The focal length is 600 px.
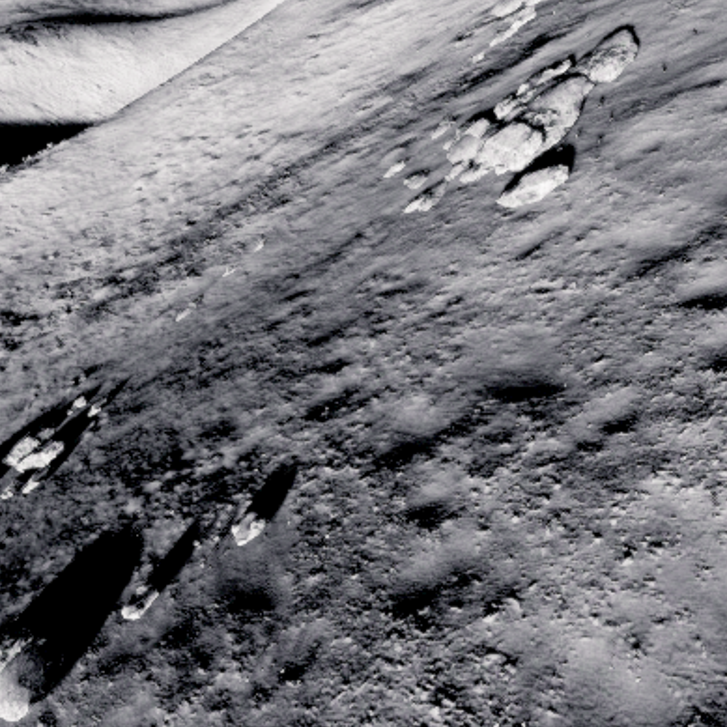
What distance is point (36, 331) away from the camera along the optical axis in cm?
2615

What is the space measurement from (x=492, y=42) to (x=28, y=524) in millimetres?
18933

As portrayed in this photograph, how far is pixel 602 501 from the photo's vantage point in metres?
5.54

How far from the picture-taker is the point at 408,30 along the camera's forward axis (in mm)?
27882

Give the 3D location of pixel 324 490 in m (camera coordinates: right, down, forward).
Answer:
(-0.46, 1.68, 8.13)

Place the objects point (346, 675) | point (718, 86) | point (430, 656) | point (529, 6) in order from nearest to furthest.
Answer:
point (430, 656) → point (346, 675) → point (718, 86) → point (529, 6)

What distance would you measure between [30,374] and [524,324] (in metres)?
19.4

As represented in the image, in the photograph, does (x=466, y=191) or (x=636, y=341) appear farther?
(x=466, y=191)

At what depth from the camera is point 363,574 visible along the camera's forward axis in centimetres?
664

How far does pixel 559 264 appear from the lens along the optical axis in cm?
870

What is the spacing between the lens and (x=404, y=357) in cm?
932

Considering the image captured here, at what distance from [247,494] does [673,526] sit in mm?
6021

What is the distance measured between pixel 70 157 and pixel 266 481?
135ft

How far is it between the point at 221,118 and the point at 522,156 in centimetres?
2811

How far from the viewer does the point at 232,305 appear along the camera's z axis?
52.9ft

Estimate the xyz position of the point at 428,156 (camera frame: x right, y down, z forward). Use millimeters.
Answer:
(1811, -5488, 15659)

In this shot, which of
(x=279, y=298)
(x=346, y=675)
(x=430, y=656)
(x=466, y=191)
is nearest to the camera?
(x=430, y=656)

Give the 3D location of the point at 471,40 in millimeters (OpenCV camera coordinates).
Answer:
(4106, -11972, 21670)

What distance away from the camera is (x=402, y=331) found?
9912 millimetres

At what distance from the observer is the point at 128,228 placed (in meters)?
31.2

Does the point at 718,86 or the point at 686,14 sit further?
the point at 686,14

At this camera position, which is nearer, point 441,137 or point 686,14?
point 686,14

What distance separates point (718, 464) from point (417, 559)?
10.4 feet
